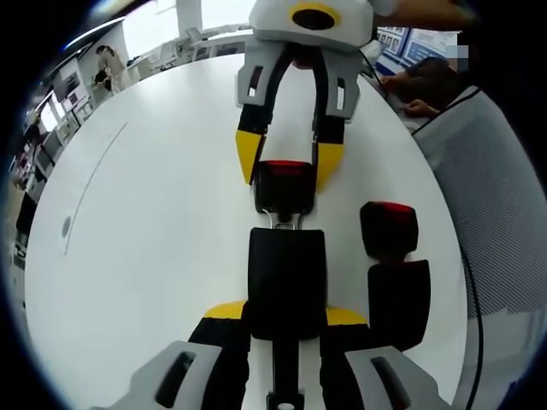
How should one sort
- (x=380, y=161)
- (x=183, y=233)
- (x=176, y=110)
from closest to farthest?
(x=183, y=233), (x=380, y=161), (x=176, y=110)

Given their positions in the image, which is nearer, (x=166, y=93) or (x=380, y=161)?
(x=380, y=161)

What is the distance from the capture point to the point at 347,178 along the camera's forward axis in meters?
0.18

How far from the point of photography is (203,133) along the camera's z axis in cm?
19.9

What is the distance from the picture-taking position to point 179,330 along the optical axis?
10.8cm

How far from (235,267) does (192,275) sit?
3.7 cm

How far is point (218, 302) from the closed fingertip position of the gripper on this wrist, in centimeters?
5.3

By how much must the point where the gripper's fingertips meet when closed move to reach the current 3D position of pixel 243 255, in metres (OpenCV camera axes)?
(-0.035, -0.030, 0.024)

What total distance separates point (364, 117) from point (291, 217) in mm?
225

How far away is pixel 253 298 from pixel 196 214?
0.09 metres

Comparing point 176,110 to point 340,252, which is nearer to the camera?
point 340,252

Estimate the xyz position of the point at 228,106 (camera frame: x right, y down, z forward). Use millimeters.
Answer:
(-82, -173, 229)

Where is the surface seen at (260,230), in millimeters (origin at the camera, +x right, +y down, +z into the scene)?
(-14, 7, 117)

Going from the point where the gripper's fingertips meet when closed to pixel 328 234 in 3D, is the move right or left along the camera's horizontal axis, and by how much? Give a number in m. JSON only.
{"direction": "right", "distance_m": 0.036}

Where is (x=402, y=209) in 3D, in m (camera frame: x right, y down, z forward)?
(0.105, -0.009, 0.133)

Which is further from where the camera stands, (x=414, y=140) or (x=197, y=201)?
(x=414, y=140)

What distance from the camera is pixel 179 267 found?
0.428 ft

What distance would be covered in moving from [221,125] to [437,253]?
0.31m

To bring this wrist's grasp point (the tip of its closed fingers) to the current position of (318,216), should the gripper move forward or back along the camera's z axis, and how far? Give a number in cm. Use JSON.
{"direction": "forward", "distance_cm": 4.2}

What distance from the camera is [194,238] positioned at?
0.14 meters

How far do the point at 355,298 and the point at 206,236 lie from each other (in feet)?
0.44

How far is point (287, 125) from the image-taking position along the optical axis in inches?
8.25

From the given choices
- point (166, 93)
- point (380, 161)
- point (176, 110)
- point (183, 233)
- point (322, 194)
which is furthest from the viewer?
point (166, 93)

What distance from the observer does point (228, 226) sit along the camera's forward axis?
149 mm

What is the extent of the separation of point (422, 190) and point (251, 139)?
216mm

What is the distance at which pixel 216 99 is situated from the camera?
240 millimetres

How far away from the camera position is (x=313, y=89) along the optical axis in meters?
0.27
